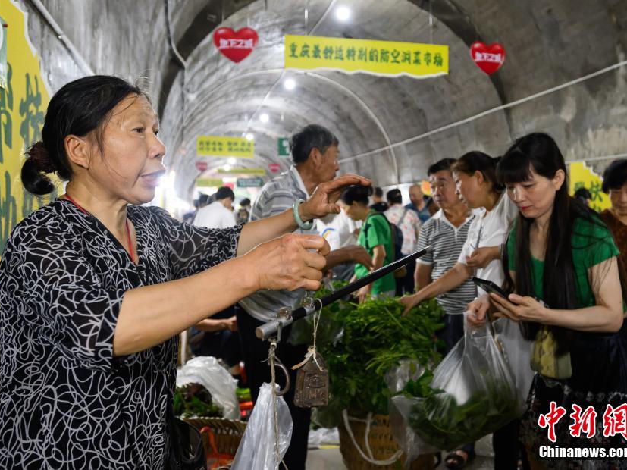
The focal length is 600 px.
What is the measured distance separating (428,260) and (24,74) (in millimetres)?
3575

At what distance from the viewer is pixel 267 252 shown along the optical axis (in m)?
1.51

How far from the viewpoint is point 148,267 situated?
1.90 metres

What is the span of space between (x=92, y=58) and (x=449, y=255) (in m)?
3.22

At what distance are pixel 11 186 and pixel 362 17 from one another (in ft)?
42.9

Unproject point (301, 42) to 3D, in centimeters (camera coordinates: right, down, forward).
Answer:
(-18, -291, 902)

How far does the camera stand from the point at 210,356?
547 centimetres

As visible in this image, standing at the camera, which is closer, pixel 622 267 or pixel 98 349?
pixel 98 349

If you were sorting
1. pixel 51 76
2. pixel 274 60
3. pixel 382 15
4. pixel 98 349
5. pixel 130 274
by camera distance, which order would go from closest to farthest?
pixel 98 349 < pixel 130 274 < pixel 51 76 < pixel 382 15 < pixel 274 60

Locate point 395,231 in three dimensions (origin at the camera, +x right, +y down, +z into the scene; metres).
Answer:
(1.12, -0.05, 8.18)

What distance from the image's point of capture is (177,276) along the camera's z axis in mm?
2267

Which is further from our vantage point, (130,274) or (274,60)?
(274,60)

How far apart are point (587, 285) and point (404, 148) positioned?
16782mm

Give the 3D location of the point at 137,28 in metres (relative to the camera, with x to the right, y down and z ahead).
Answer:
(-1.95, -2.29, 6.64)

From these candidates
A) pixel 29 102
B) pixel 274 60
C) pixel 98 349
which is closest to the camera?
pixel 98 349

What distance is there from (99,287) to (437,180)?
398 cm

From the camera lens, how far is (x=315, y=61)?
9.04m

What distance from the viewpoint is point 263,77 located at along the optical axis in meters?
19.6

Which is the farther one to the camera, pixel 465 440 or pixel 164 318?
pixel 465 440

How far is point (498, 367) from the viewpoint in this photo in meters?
3.38

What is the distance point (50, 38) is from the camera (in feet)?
10.4

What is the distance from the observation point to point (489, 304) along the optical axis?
346 centimetres

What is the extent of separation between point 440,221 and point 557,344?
93.6 inches
